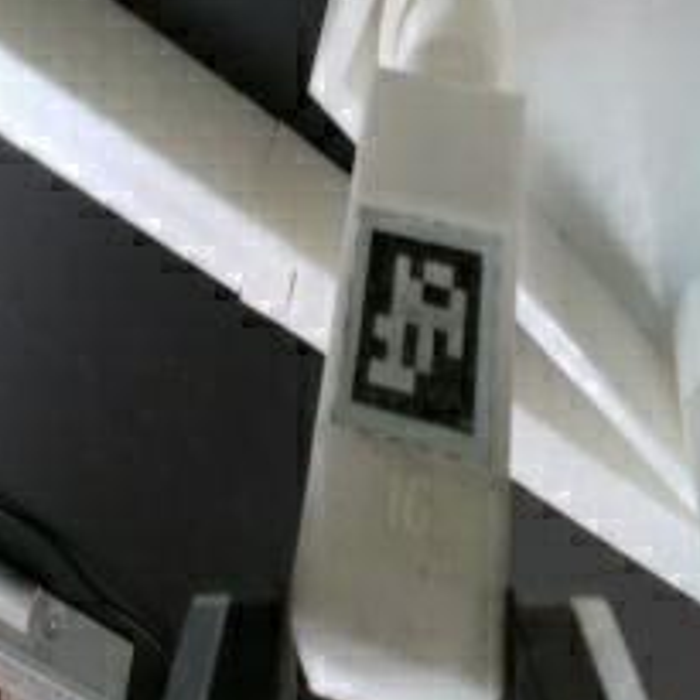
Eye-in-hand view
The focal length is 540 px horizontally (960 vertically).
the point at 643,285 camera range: 17.7cm
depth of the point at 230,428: 26.5cm
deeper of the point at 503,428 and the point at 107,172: the point at 107,172
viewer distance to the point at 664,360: 17.8cm
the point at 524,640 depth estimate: 7.3cm
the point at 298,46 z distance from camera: 16.8cm
